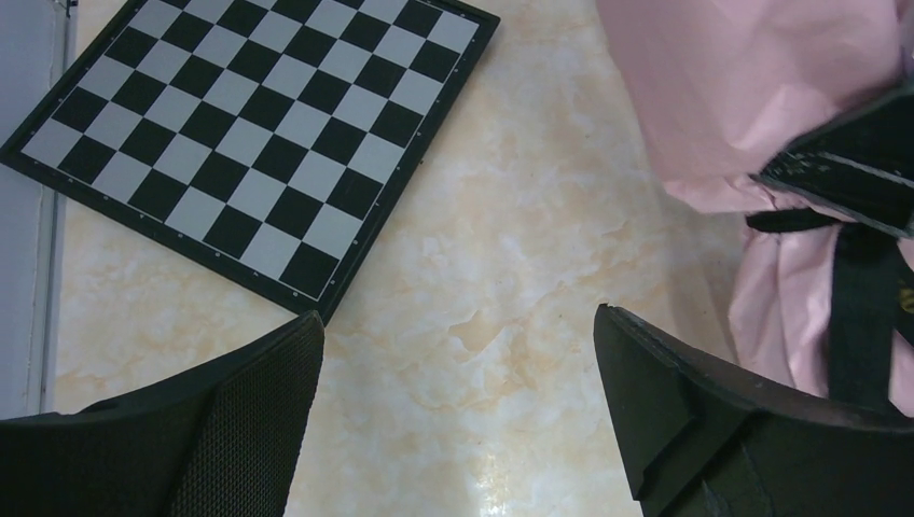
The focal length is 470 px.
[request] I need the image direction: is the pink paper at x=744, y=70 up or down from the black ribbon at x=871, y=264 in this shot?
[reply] Up
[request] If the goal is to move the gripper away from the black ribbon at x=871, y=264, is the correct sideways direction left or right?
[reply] Left
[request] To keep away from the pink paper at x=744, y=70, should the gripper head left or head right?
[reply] Left
